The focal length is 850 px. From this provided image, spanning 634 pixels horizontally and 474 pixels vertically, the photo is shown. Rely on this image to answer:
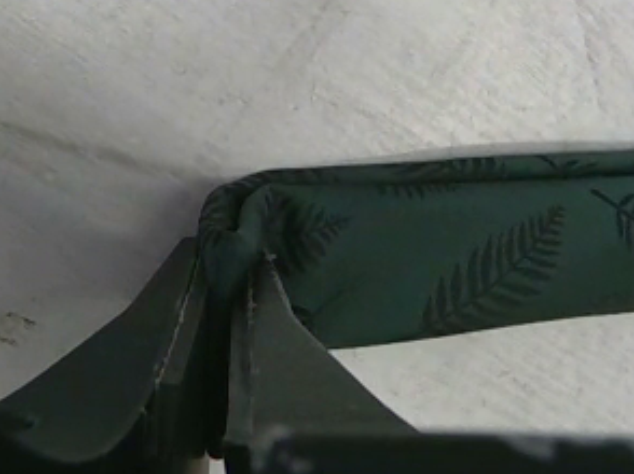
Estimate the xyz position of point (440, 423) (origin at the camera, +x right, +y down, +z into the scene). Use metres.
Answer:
(0.027, 0.041, 0.196)

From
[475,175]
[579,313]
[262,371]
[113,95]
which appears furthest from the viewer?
[579,313]

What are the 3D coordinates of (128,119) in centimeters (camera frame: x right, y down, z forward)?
(-3.2, -2.0, 14.0)

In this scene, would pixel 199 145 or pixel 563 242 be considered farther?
pixel 563 242

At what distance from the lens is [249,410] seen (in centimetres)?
7.9

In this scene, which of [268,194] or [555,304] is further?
[555,304]

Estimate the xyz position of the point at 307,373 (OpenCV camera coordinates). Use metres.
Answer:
(-0.001, 0.014, 0.090)

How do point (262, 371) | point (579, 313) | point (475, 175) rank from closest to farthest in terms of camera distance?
point (262, 371) → point (475, 175) → point (579, 313)

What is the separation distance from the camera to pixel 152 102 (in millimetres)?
141

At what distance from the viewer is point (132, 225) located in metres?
0.147

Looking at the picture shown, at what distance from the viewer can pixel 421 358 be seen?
185 millimetres

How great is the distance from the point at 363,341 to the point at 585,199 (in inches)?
2.25

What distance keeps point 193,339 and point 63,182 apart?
0.052 metres

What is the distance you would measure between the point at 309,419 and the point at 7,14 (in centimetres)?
8.4

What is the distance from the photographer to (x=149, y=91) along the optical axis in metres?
0.140

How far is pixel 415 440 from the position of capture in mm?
34

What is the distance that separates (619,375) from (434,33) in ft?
0.346

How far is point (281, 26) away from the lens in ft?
0.483

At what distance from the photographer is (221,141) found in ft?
0.489

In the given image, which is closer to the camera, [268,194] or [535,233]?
[268,194]

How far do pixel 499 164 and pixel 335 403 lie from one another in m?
0.107

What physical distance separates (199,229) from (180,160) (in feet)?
0.042

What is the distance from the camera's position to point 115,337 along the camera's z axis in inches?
3.89
